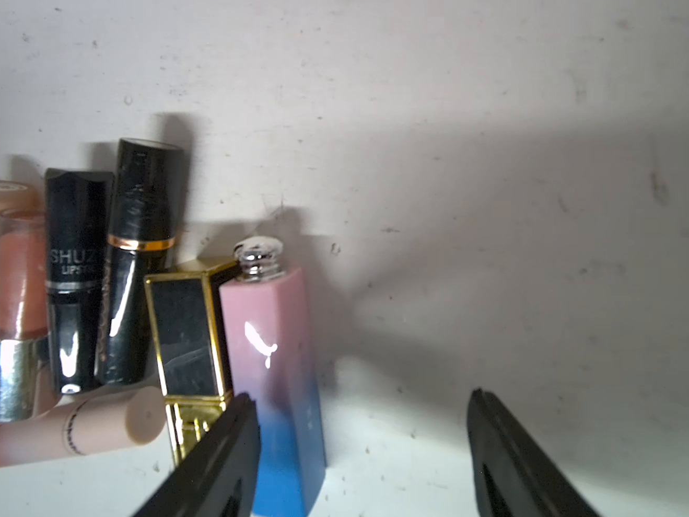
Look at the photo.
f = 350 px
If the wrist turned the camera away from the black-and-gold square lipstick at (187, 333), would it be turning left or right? right
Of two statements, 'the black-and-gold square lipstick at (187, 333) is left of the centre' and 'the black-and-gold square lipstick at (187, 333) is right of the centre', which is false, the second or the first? the second
